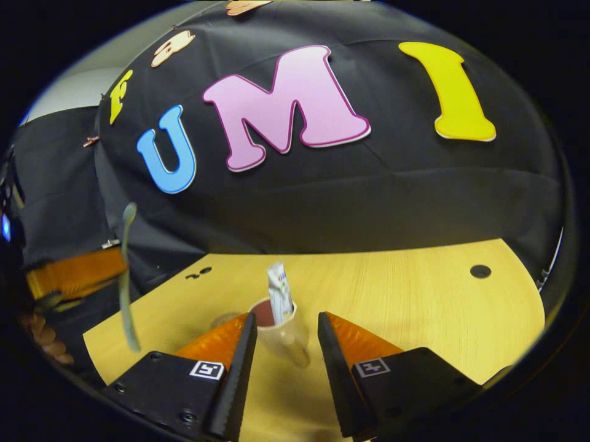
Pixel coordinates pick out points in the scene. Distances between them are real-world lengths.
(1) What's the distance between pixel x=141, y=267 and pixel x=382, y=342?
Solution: around 46 inches
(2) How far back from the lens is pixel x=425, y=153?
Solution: around 13 inches
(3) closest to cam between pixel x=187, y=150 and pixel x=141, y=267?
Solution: pixel x=187, y=150
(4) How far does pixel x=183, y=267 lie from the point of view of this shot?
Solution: around 34 inches
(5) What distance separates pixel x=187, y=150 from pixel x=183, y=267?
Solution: around 27 inches
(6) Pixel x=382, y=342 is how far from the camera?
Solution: around 3 inches
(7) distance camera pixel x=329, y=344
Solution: around 4 inches
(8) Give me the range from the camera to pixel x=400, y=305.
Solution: around 11 inches
